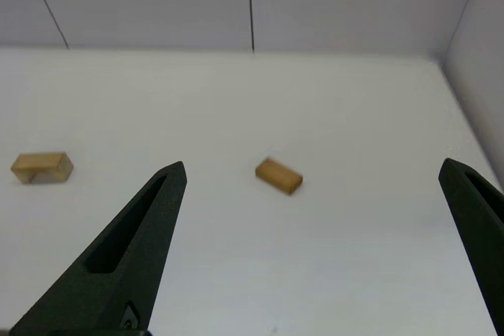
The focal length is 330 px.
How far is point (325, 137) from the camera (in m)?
0.483
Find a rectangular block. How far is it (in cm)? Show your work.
Location: (286, 180)
Edges: (259, 164), (298, 186)
Size in pixels = sqrt((298 - 259)^2 + (186 - 164)^2) = 45 px
True size: about 5.9 cm
Distance = focal length * true size / size in pixels = 330 * 5.9 / 45 = 43.3 cm
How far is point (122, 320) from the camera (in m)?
0.073
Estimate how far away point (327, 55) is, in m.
0.641
